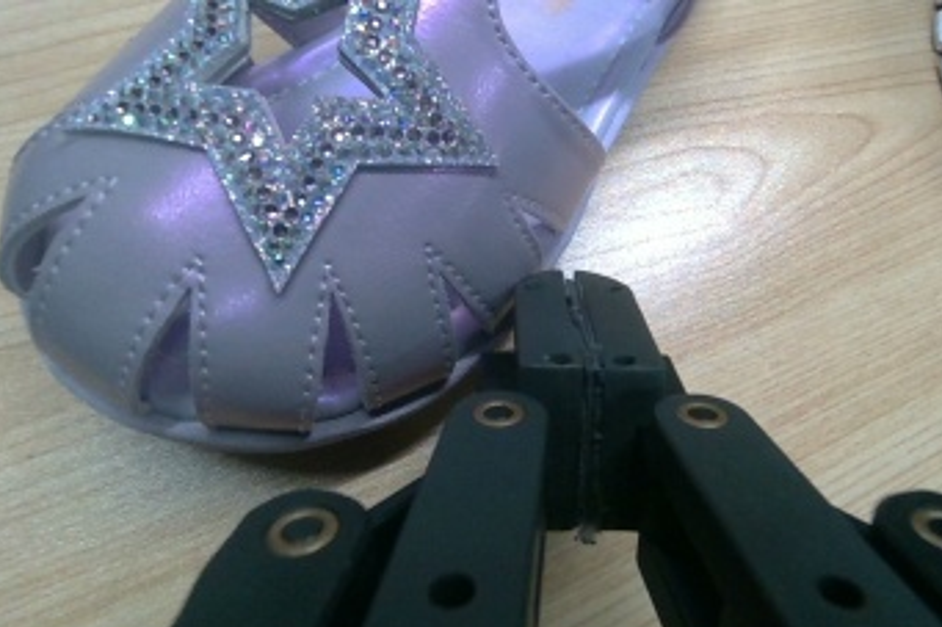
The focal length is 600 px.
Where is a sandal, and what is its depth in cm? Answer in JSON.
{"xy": [285, 216], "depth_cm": 8.0}
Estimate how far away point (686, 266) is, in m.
0.131
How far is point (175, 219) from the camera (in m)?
0.077
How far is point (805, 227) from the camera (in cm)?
14.1
